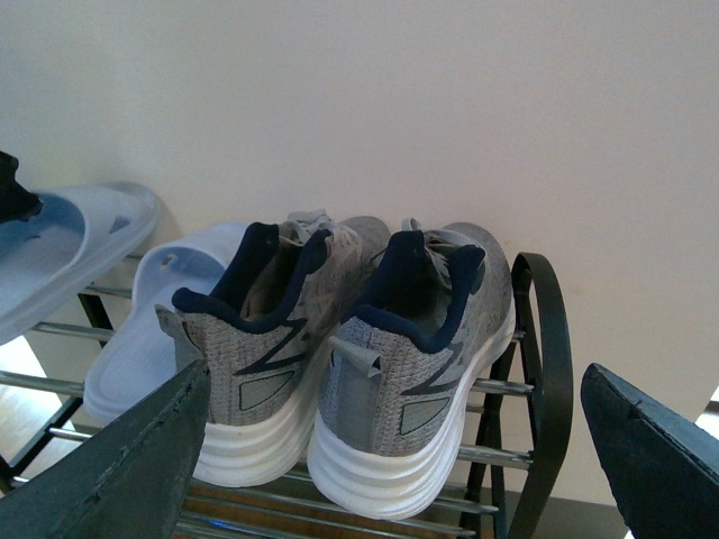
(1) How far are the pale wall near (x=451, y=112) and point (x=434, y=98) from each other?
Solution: 1.8 centimeters
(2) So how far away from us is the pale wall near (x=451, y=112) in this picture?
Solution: 36.4 centimeters
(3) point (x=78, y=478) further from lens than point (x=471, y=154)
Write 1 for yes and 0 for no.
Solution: 0
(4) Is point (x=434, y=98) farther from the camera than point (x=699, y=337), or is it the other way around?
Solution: Point (x=699, y=337)
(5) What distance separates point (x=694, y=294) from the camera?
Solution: 41.5 centimeters
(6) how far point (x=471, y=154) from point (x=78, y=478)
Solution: 36.7 centimeters
